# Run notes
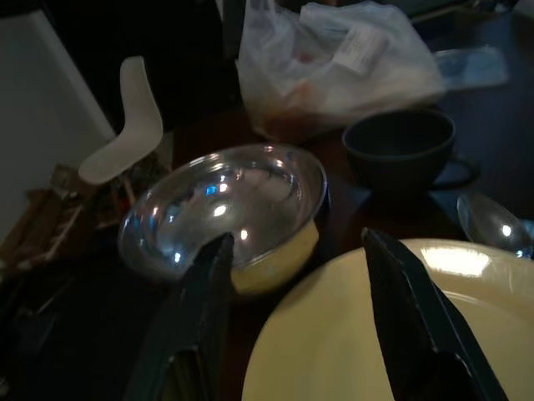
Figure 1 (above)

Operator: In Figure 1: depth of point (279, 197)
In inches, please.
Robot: around 11.6 in
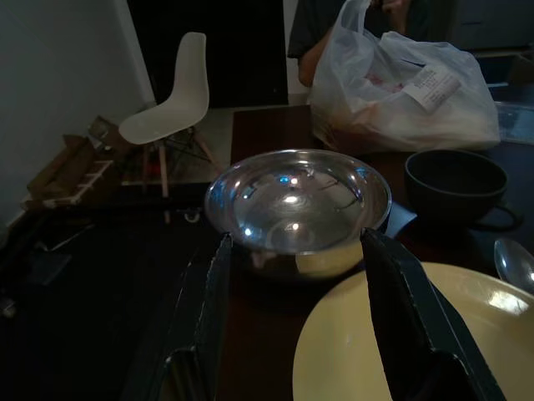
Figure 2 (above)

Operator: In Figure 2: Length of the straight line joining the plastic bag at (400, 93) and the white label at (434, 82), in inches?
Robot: around 1.7 in
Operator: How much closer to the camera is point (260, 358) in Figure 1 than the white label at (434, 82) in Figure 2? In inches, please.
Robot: 9.6 in
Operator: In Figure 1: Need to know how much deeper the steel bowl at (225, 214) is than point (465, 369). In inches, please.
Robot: around 9.5 in
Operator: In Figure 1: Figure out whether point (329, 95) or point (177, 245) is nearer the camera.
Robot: point (177, 245)
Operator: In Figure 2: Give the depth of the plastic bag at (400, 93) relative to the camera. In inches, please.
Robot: around 18.7 in
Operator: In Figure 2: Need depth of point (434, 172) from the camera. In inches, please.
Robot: around 14.7 in
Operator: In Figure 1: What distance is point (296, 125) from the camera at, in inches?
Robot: around 17.4 in
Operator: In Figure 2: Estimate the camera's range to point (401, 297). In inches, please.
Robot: around 3.0 in
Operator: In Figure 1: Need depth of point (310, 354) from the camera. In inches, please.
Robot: around 8.3 in
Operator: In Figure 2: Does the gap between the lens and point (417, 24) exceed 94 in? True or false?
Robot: false
